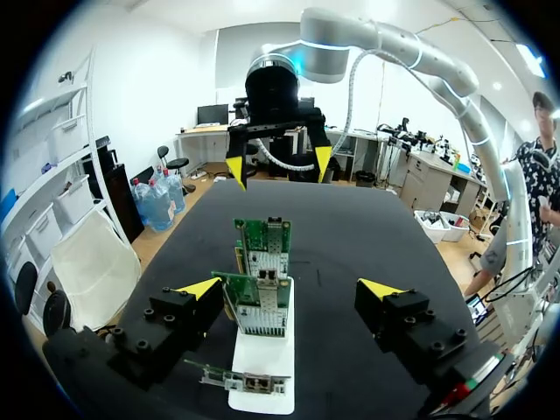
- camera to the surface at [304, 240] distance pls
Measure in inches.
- Around 15.8 in.
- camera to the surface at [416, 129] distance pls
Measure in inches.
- Around 89.1 in.
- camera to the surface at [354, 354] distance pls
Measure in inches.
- Around 7.5 in.
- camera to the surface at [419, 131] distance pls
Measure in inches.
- Around 59.6 in.
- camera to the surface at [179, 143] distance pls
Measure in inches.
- Around 89.9 in.
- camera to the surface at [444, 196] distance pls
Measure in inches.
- Around 59.4 in.
